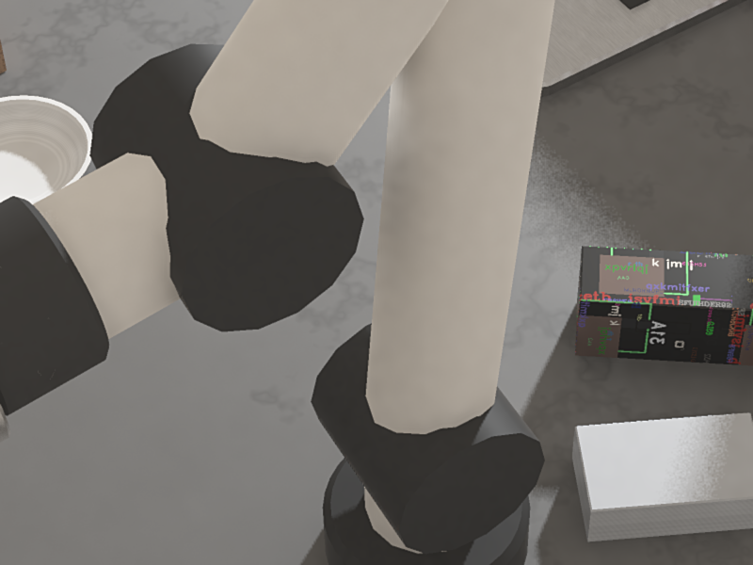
**Quick one: how much further out is pixel 659,299 than pixel 419,493? A rough figure will do. Use a full sentence.**
Subtracting the depth of pixel 419,493 from that of pixel 659,299 gives 158 mm.

**Is the gap between the camera and the block at 664,476 smaller than 500 mm?**
no

**Camera distance of pixel 612,13? A rough figure will do. Use a full sentence.**
Pixel 612,13 appears at a camera distance of 1256 mm.

**What's the distance from my viewpoint to pixel 615,54? A rough figure will do. Use a full sentence.**
From the viewpoint of this photo, pixel 615,54 is 1235 mm away.

**Give an estimate of the distance between the block at 664,476 and pixel 419,493. A rough figure will do. Use a full sentence.**
The distance of the block at 664,476 from pixel 419,493 is about 162 mm.

**What is the distance between the camera and pixel 133,384? A rough figure will do. Use a full sentence.**
The z-distance from the camera to pixel 133,384 is 1089 mm.

**Is pixel 696,374 or is pixel 348,356 the farther one from the camera? Use a full sentence.**
Of pixel 696,374 and pixel 348,356, the camera is farther from pixel 696,374.

